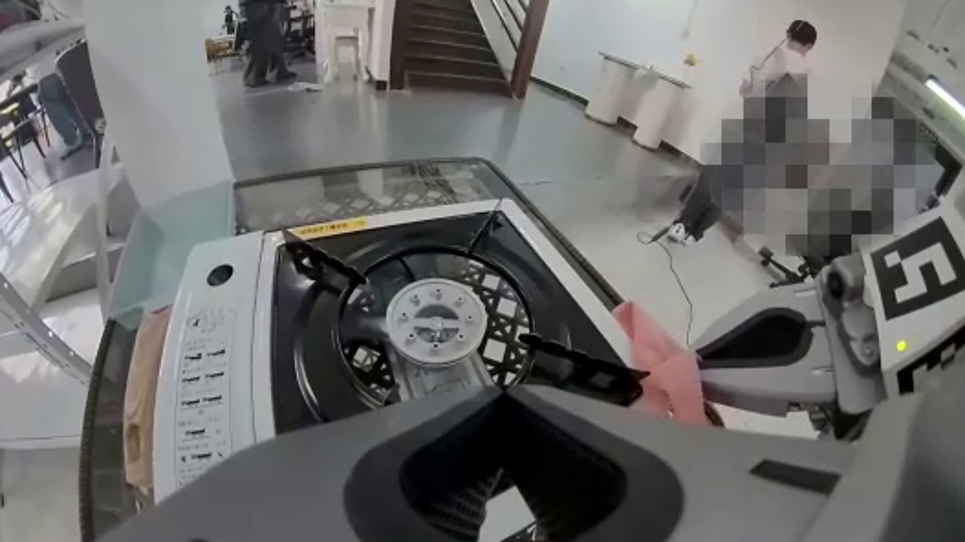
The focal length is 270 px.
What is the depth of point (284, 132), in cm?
148.6
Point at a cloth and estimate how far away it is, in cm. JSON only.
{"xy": [672, 390], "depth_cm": 14.9}
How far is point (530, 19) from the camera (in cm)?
231.5
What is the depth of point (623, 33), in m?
2.550
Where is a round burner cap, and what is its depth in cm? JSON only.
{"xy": [436, 321], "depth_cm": 18.5}
